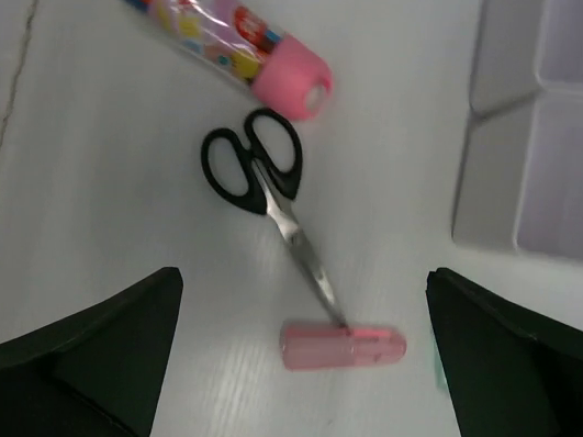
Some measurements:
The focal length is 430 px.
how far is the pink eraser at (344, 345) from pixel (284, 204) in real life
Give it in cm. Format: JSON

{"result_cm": 9.9}

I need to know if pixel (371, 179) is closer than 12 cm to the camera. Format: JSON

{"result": false}

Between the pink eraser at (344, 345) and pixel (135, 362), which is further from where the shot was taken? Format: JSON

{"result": "pink eraser at (344, 345)"}

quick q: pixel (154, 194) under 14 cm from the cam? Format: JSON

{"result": false}

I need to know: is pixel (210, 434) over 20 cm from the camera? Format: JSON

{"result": true}

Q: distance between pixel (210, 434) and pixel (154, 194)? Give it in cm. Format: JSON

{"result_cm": 15.5}

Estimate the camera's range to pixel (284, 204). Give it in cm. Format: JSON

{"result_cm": 28.3}

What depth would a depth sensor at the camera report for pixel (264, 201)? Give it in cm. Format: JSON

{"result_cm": 27.7}

